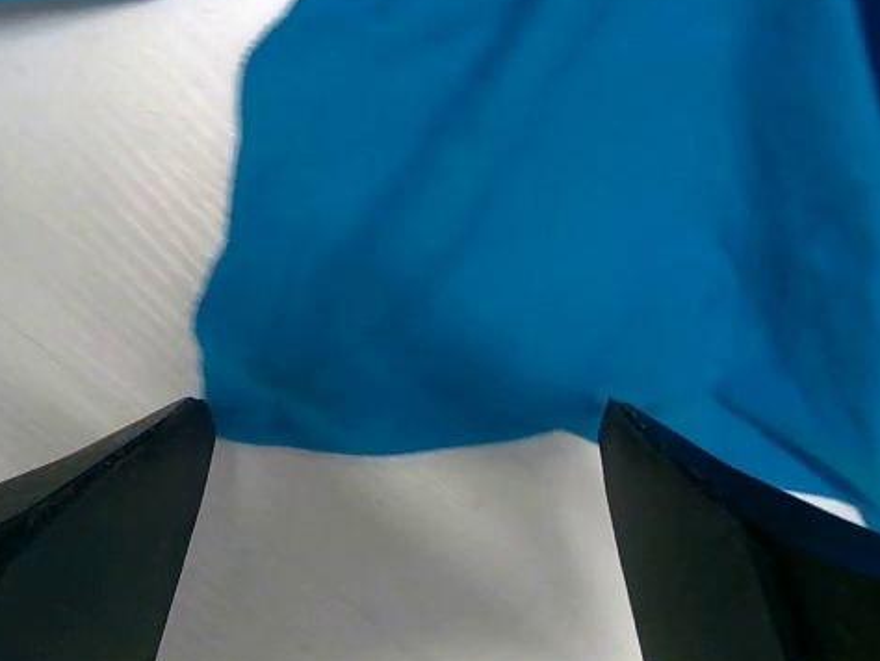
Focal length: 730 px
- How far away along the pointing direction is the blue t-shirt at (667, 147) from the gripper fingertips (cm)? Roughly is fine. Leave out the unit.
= 5
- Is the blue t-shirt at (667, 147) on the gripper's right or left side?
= right
